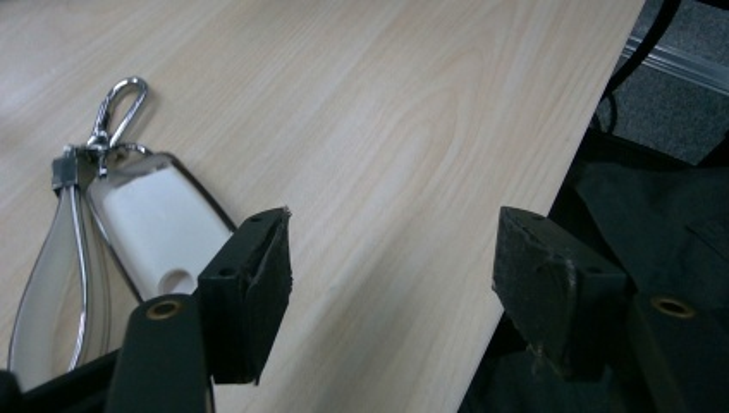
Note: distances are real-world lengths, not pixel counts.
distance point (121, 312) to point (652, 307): 16 cm
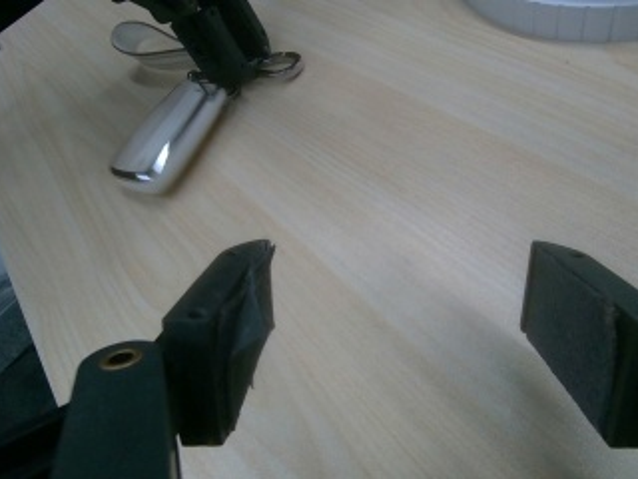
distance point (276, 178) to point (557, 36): 14 cm
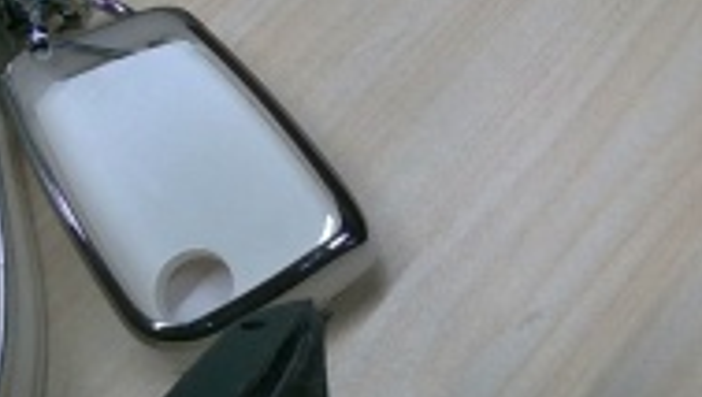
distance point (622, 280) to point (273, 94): 8 cm
